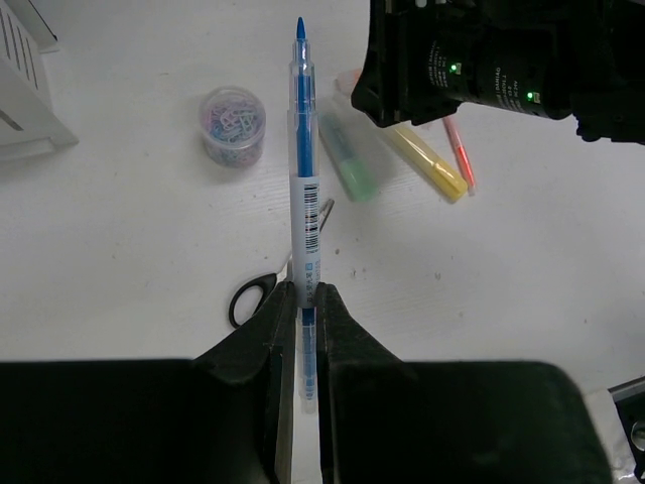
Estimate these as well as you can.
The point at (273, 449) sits 0.07 m from the camera.
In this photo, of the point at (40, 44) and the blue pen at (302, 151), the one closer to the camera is the blue pen at (302, 151).
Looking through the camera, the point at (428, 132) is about 0.44 m away.
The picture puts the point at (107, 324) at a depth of 0.34 m.
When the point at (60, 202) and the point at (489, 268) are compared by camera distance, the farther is the point at (489, 268).
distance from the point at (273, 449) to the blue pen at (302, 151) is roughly 0.08 m
